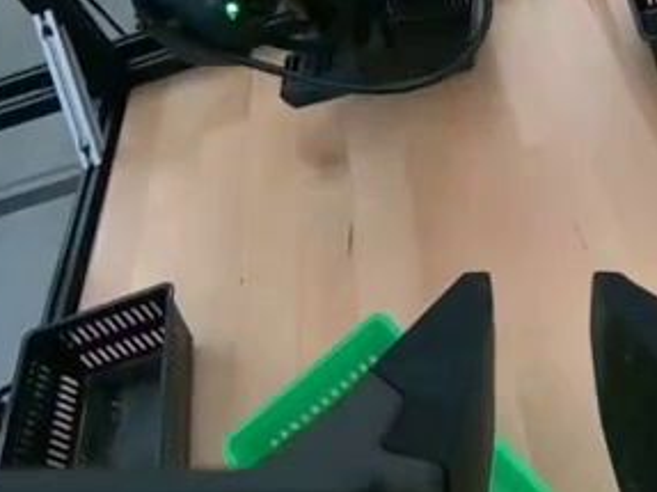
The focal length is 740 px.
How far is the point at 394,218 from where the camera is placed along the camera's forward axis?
22.50 inches

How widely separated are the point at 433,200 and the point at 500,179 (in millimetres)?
53

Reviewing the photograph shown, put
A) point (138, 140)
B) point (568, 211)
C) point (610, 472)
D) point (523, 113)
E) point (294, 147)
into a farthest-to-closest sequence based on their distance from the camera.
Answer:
point (138, 140), point (294, 147), point (523, 113), point (568, 211), point (610, 472)

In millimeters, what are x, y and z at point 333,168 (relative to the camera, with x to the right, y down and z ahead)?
(6, -67, 641)

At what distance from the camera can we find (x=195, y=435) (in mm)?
527

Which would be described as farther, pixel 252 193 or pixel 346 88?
pixel 252 193

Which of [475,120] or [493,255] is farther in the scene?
[475,120]

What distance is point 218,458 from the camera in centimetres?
50.5

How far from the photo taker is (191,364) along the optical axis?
1.851 ft

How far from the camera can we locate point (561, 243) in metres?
0.49

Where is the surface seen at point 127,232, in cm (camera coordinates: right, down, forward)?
(-17.1, -1.4, 70.1)

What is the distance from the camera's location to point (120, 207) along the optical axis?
0.73m

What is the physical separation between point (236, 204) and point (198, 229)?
0.124 ft

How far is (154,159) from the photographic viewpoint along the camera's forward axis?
756 mm

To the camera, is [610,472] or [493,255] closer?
[610,472]

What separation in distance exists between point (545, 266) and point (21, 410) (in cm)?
37.1

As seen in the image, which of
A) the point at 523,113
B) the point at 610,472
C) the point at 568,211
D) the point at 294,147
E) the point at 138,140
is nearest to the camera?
the point at 610,472

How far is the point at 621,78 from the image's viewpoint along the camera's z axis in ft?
1.85

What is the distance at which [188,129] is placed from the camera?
769 mm

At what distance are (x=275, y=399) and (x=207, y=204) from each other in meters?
0.28

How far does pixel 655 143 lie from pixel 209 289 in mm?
359

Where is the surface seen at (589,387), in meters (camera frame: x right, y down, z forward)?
(0.152, 0.083, 0.421)

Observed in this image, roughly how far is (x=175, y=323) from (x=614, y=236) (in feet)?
1.00
